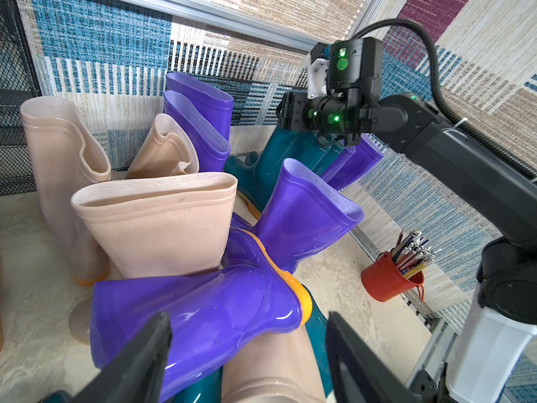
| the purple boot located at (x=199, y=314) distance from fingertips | 16.0 centimetres |
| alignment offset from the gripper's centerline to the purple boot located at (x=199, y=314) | 5.1 centimetres left, 11.9 centimetres down |
